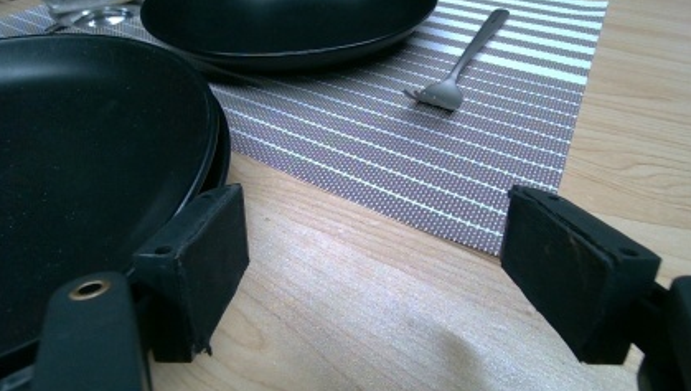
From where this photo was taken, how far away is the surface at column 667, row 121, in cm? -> 19.3
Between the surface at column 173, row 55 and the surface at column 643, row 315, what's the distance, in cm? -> 19.9
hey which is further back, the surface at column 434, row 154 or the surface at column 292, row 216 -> surface at column 434, row 154
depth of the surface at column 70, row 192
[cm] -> 14.1
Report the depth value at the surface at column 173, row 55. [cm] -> 17.6
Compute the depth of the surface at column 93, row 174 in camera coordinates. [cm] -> 14.7
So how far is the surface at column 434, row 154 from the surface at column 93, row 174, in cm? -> 15.2
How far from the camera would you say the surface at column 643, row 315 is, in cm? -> 6.2
